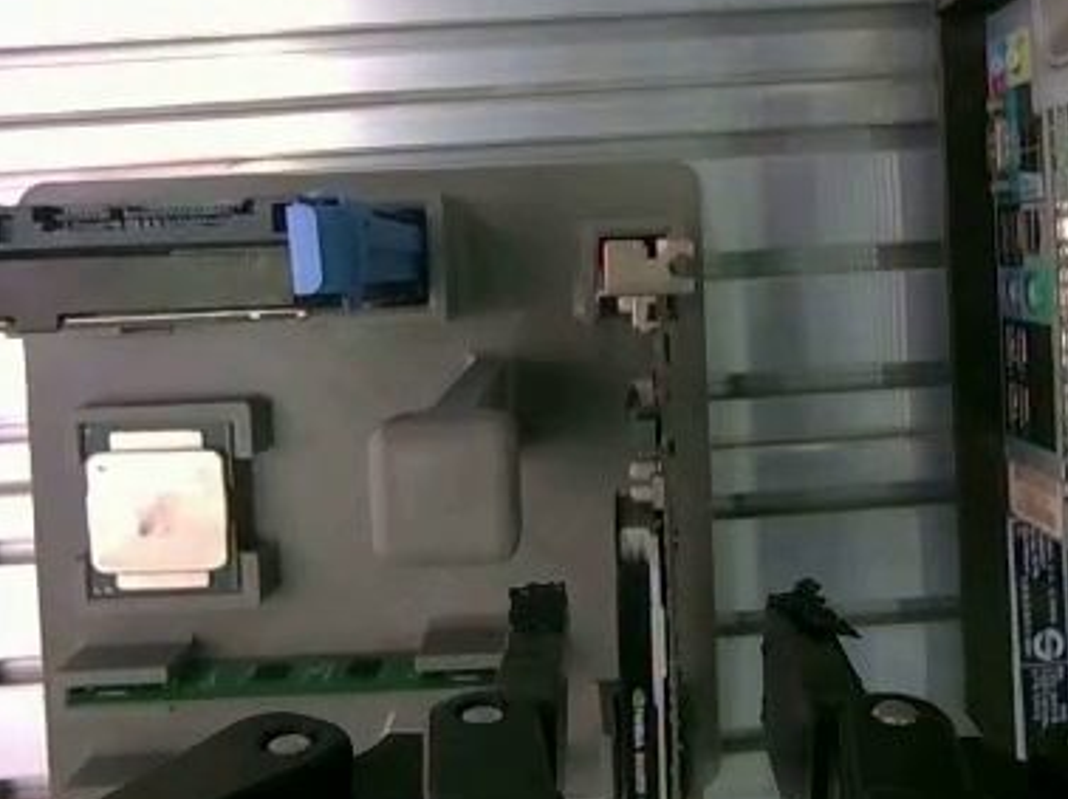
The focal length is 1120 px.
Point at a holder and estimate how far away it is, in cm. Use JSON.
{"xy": [456, 467], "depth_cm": 21.9}
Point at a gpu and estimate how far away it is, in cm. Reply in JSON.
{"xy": [645, 684], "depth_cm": 28.7}
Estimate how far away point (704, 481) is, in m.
0.36
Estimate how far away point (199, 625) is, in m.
0.35
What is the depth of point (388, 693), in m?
0.34
